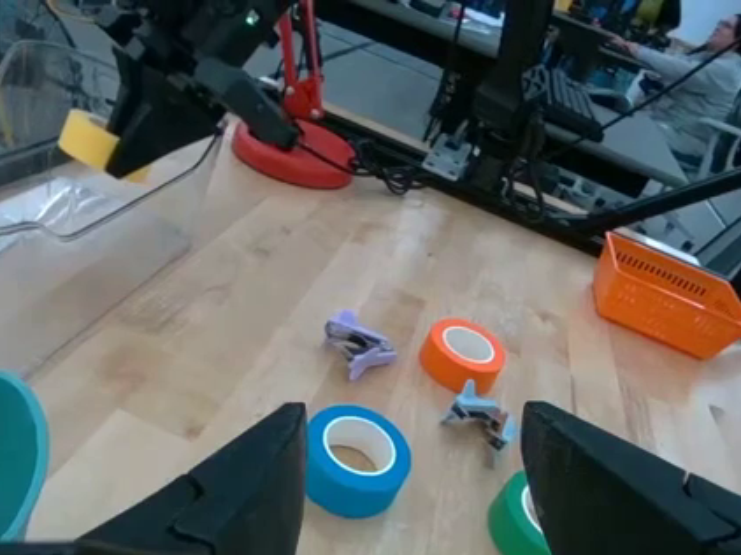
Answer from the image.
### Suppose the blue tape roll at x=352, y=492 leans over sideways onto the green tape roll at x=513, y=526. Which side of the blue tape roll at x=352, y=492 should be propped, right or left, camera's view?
right

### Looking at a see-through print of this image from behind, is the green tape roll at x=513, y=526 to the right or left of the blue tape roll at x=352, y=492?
left

